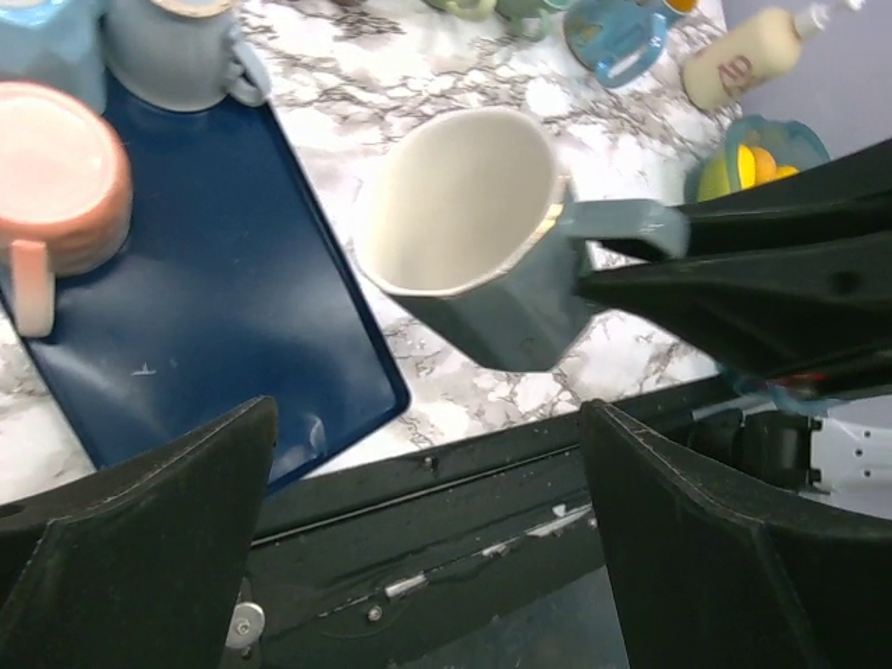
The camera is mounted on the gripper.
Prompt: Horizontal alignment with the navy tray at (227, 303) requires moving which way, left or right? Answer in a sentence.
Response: The navy tray at (227, 303) lies to the gripper's left.

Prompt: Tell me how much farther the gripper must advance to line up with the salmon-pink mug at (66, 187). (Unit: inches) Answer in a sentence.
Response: Along the gripper's pointing direction, the salmon-pink mug at (66, 187) lies ahead of the fingertips by 6.1 inches.

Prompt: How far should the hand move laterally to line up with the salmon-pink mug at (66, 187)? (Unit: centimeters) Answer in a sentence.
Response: Compared with the fingertips, the salmon-pink mug at (66, 187) sits off to the side by 18.9 centimeters left.

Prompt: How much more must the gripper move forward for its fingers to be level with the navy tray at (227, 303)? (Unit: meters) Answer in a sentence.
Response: In the gripper's forward direction, the gap from the tips to the navy tray at (227, 303) measures 0.193 meters.

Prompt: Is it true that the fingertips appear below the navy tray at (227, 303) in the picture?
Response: Yes.

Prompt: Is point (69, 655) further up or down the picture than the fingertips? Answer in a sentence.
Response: Point (69, 655) is further down in the picture.

